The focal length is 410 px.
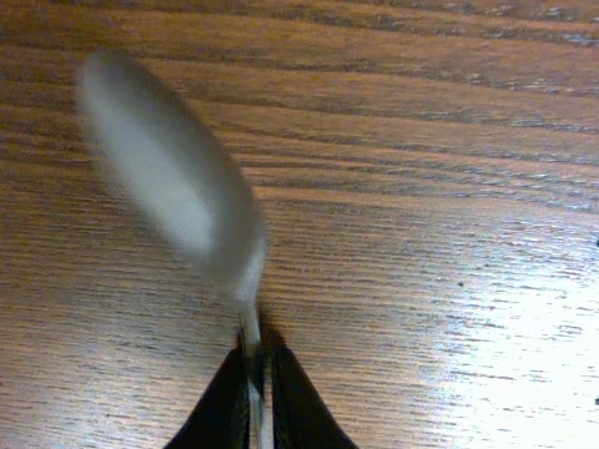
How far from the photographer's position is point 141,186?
7.7 cm

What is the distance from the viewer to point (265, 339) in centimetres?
9.3

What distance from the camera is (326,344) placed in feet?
0.309

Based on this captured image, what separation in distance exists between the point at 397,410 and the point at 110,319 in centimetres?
7.3

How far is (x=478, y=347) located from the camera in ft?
0.312

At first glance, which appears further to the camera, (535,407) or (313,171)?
(535,407)

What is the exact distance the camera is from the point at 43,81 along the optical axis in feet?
0.233

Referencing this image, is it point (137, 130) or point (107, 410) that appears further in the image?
point (107, 410)

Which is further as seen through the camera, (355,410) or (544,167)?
(355,410)

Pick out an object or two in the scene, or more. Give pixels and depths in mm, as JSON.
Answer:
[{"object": "spoon", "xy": [176, 181], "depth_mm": 76}]

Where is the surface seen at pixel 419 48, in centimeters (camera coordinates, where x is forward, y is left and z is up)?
(7.1, -2.0, 3.0)

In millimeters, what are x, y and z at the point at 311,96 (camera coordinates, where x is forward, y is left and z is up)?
(73, -2, 23)

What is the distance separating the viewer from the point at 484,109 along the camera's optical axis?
2.97 inches

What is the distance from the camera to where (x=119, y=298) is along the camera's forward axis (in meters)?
0.088

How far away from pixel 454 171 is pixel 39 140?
8.1 cm

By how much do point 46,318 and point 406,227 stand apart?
0.275ft

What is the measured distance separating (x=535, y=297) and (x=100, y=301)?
0.096 m

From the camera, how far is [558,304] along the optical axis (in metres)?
0.091
